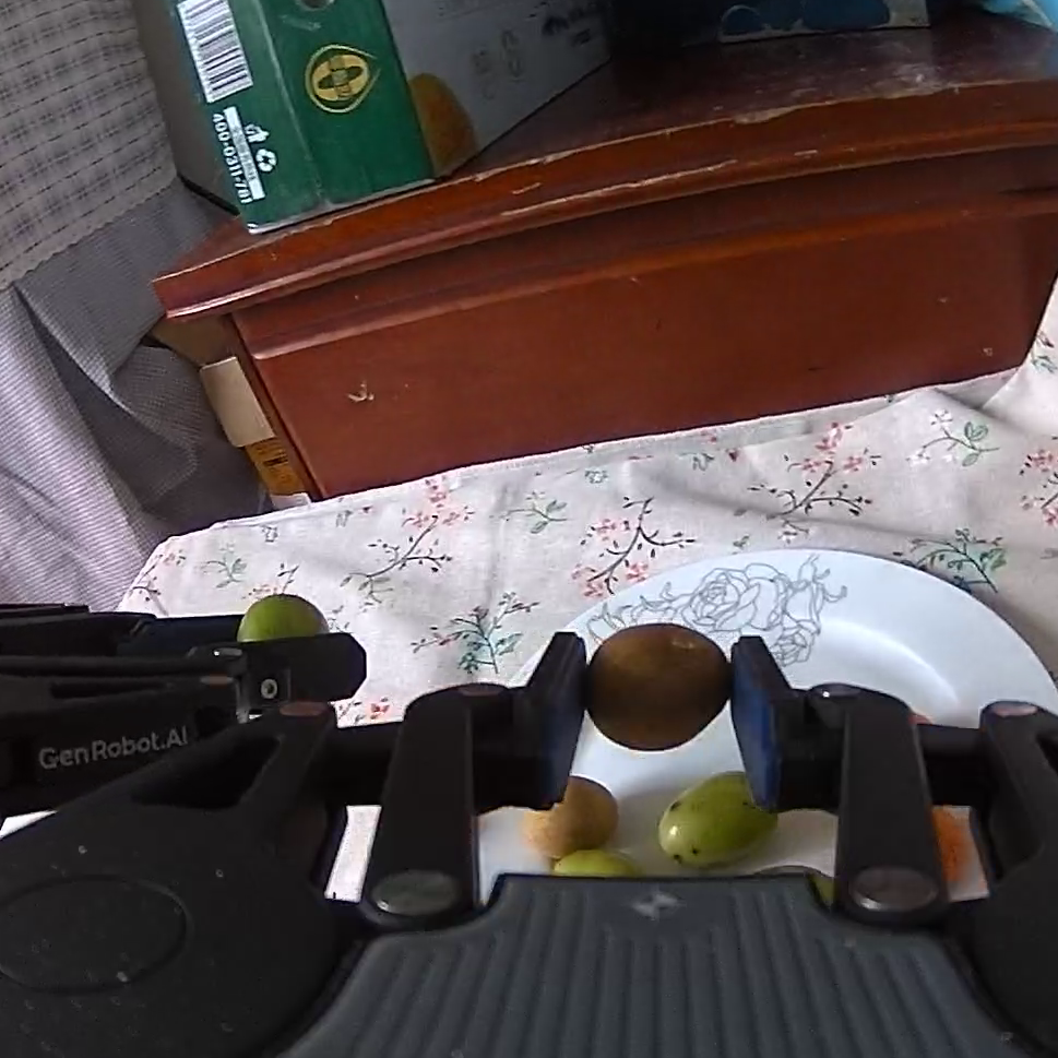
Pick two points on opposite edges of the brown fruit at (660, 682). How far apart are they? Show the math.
Physical span ≈ 2.2 cm
Endpoints: (660, 623), (660, 750)
Apparent span = 750 - 623 = 127 px
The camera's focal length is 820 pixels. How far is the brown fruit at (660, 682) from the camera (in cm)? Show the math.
Depth = focal length · physical span / apparent span = 820 · 2.2 / 127 = 14.2 cm
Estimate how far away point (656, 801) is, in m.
0.260
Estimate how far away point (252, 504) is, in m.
0.649
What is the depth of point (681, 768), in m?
0.270
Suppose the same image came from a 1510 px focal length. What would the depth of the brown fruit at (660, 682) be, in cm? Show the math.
Depth = focal length · physical span / apparent span = 1510 · 2.2 / 127 = 26.2 cm
